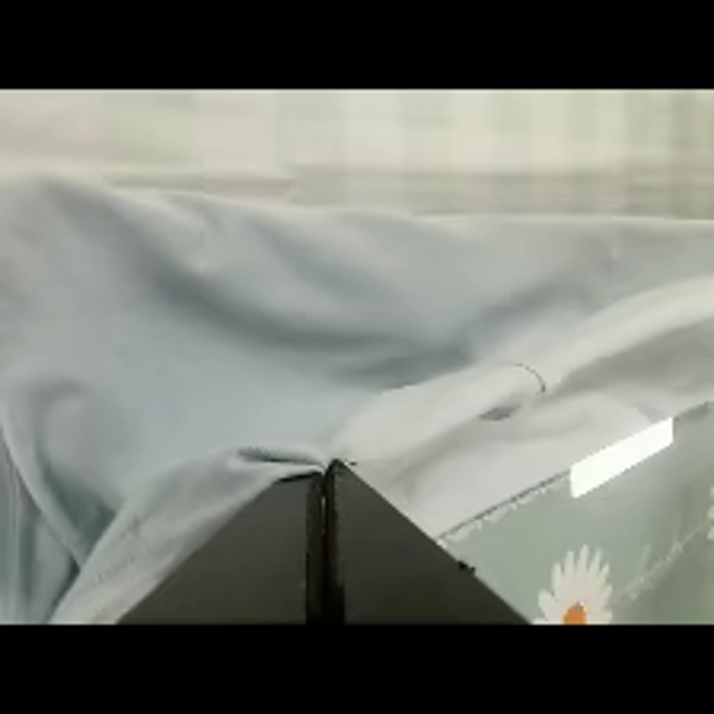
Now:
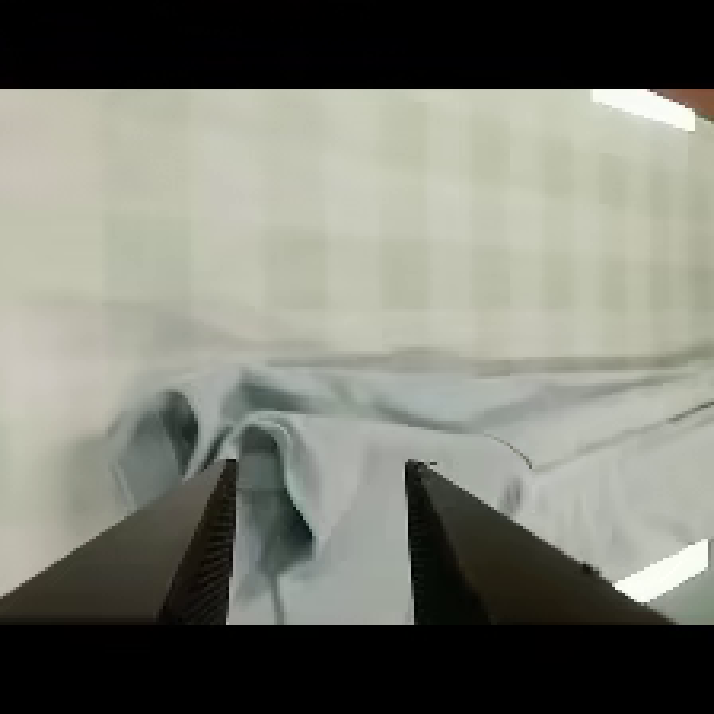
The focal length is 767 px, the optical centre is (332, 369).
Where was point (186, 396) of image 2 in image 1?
out of view
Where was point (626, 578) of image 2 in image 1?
[583, 456]
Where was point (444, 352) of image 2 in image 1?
[364, 184]
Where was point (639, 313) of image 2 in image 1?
[609, 154]
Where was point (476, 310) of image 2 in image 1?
[407, 135]
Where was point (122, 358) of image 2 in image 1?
out of view
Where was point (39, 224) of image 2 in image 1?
out of view
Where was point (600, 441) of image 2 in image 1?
[559, 302]
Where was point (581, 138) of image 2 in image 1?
out of view
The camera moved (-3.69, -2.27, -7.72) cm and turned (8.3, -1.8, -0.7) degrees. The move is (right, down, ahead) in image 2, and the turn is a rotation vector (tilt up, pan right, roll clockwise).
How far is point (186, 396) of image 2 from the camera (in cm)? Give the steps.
In image 1: out of view, so can't triangulate
Depth ~ 30.1 cm
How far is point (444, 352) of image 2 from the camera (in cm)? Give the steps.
In image 1: (364, 184)
Lens distortion: small
Corrected for the turn = (364, 184) rotated by (-8.3, 1.8, 0.7) degrees = (389, 299)
Disparity in x = 389 - 444 = -55 px
Pixels from centre = 389 - 332 = 57 px
Depth = (focal length * move right - pixels from centre * move ahead) / disparity = (767 * (-3.69) - 57 * (-7.72)) / (-55) = (-2830.23 - (-440.04)) / (-55) = -2390.19 / (-55) = 43.5 cm
